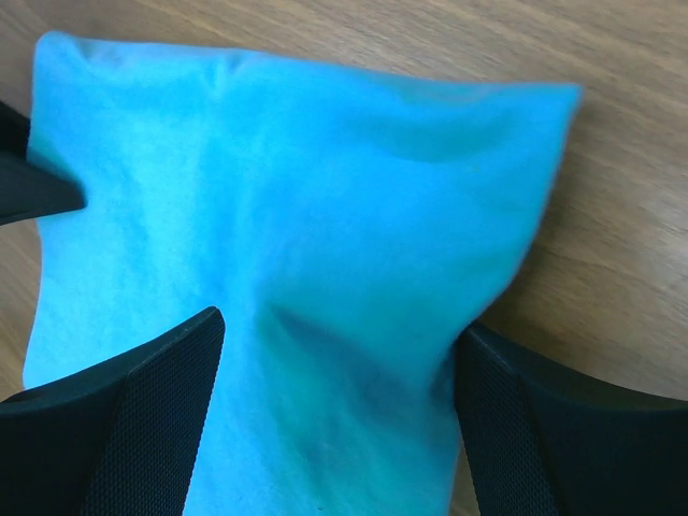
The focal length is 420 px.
Input: Can you tell how far the surface at (76, 387) is from the camera?
Output: 8.1 centimeters
Input: Tell me whether the surface at (108, 139) is closer to the camera than the surface at (355, 302).
Output: no
Input: The surface at (387, 98) further away than the surface at (226, 47)?
Output: no
Input: How far from the camera would you say the surface at (406, 332) is?
Output: 13.8 centimeters
Input: If I'm looking through this camera, how far away is the surface at (267, 79)?
Output: 15.2 centimeters
Input: Judging from the image, how far is the surface at (355, 302) from the surface at (267, 79)?
Output: 8.7 centimeters
